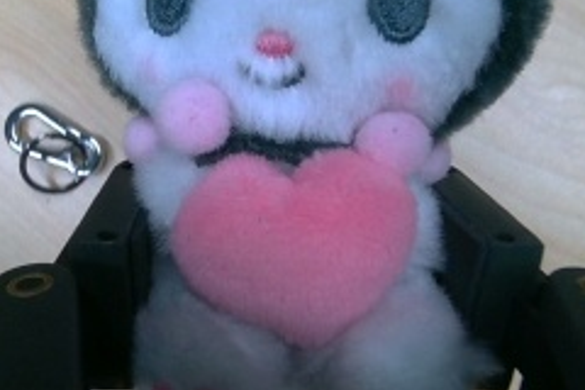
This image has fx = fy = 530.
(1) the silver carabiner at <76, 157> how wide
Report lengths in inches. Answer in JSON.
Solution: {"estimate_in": 1.8}
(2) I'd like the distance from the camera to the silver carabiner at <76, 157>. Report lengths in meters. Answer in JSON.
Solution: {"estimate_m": 0.242}
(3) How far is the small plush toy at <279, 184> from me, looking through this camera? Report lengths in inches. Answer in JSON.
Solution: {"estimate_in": 3.0}
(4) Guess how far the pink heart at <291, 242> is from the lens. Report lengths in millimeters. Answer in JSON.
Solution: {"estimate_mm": 73}
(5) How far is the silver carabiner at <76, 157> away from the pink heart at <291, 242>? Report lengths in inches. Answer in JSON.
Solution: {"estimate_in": 7.4}
